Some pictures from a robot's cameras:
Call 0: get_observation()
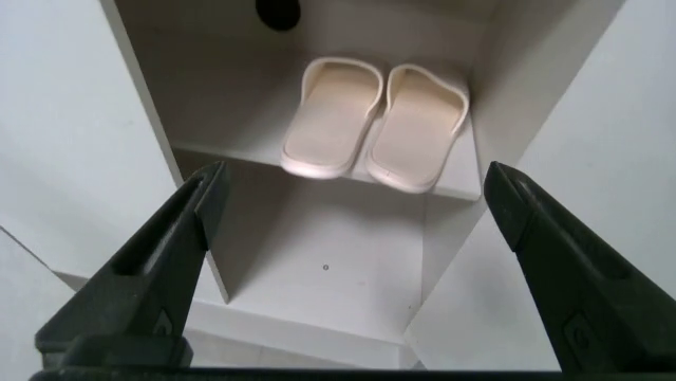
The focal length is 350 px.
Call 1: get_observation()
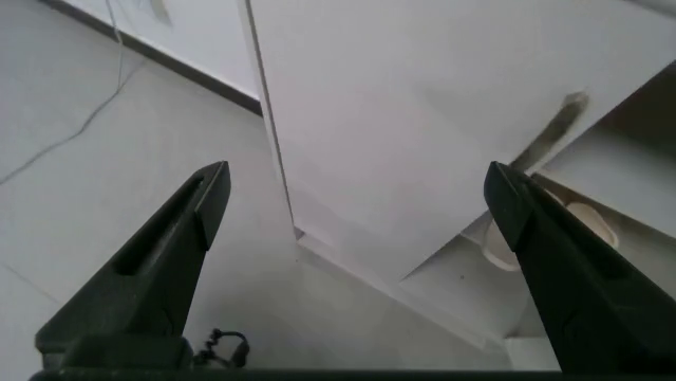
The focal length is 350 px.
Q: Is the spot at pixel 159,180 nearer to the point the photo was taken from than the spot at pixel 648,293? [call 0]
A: No
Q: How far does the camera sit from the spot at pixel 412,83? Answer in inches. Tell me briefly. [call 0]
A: Close to 15.3 inches.
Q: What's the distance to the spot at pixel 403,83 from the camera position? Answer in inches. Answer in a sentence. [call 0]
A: I'd estimate 15.3 inches.
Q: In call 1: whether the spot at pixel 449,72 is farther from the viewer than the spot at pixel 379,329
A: No
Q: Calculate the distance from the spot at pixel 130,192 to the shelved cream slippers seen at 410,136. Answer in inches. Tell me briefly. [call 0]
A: Close to 10.6 inches.
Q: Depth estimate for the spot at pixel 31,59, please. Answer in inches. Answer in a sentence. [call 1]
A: The spot at pixel 31,59 sits about 45.5 inches away.
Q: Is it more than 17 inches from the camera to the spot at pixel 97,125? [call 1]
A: Yes
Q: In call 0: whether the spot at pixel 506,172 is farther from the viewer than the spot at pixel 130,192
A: No
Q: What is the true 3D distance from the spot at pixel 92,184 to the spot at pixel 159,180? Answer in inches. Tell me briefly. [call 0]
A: Around 3.0 inches, point to point.
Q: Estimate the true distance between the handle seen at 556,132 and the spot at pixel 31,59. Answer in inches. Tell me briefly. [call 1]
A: Approximately 61.2 inches.
